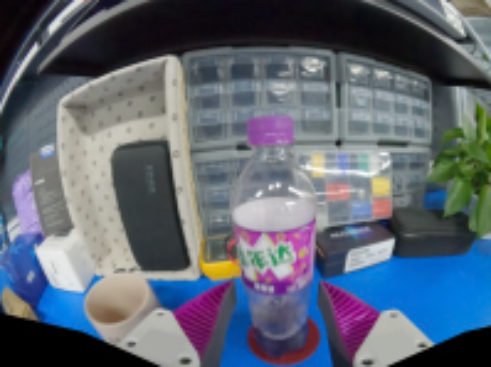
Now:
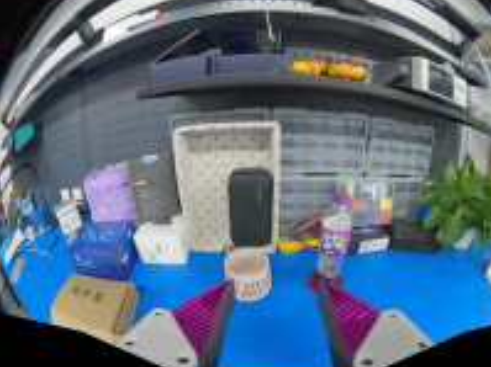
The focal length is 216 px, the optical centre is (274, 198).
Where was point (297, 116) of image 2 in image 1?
[219, 59]
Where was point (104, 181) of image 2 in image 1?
[21, 184]
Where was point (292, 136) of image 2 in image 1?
[212, 88]
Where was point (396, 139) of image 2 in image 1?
[380, 87]
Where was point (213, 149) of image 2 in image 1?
[106, 124]
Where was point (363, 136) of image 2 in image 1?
[330, 81]
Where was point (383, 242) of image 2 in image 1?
[386, 247]
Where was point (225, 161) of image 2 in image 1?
[120, 139]
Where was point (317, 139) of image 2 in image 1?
[253, 88]
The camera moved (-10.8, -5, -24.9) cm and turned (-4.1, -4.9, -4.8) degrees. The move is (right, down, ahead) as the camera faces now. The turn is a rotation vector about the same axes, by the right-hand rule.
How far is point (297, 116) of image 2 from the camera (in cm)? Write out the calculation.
In image 1: (219, 59)
Lens distortion: too large to triangulate
Estimated depth ≈ 54.1 cm
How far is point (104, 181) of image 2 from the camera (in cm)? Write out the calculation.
In image 1: (21, 184)
Lens distortion: too large to triangulate
Estimated depth ≈ 49.8 cm
